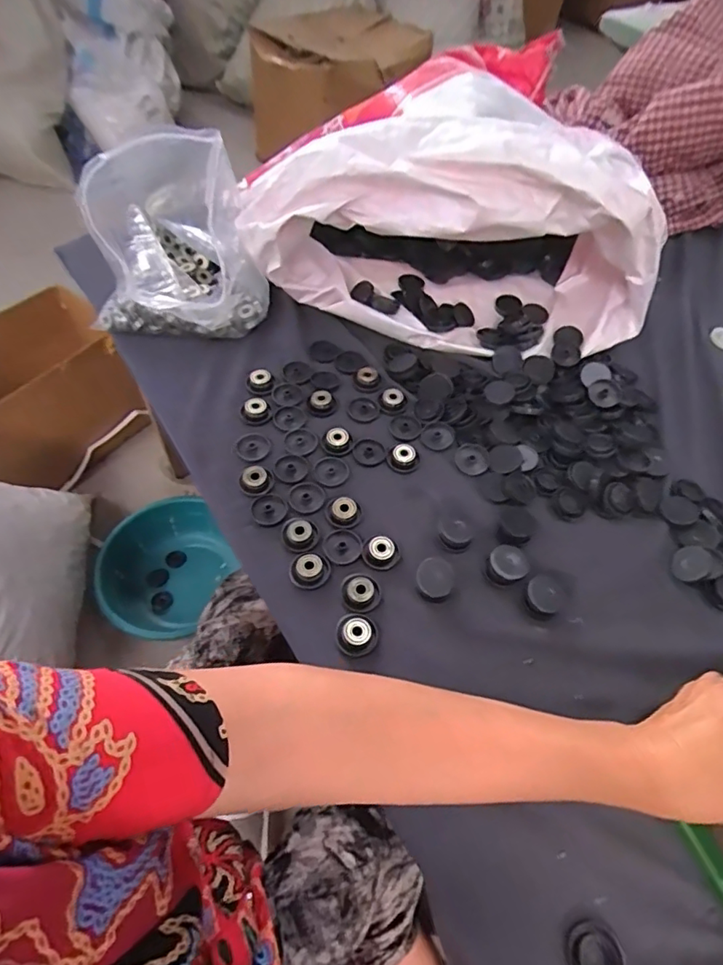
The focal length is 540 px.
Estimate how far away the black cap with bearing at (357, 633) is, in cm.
43.2
